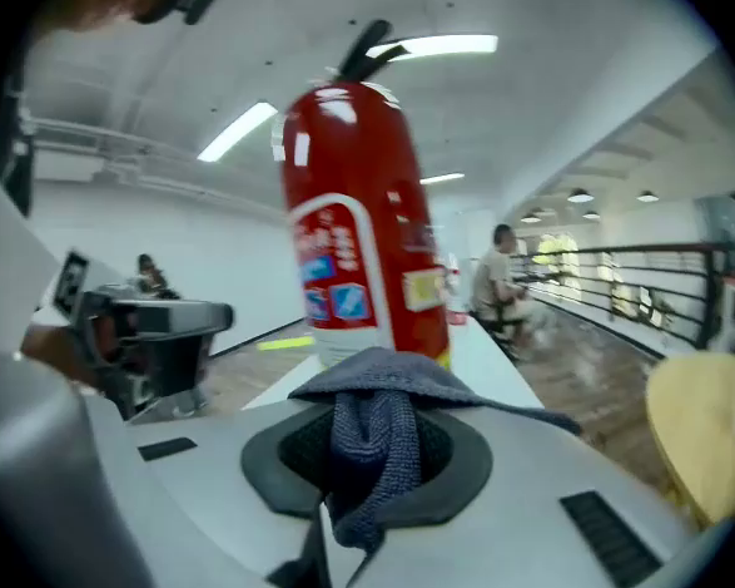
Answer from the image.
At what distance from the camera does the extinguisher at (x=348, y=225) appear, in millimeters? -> Around 105 mm.
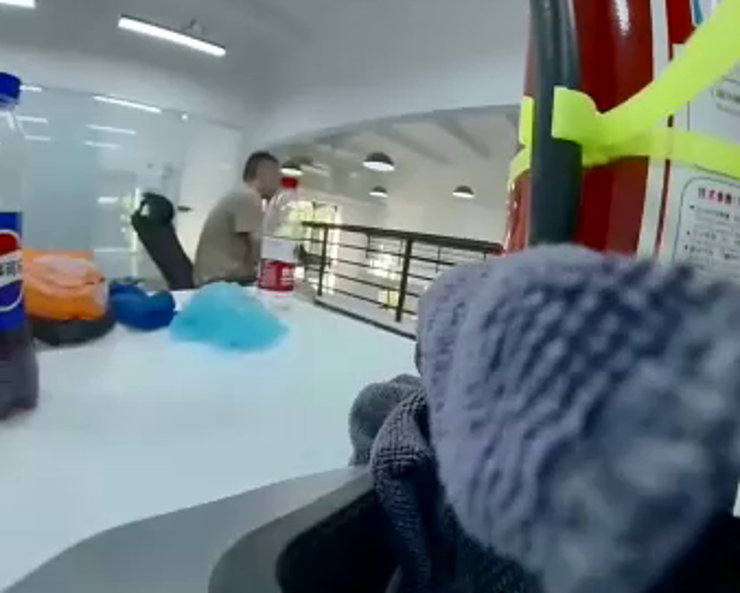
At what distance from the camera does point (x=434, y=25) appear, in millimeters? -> Around 2713 mm.
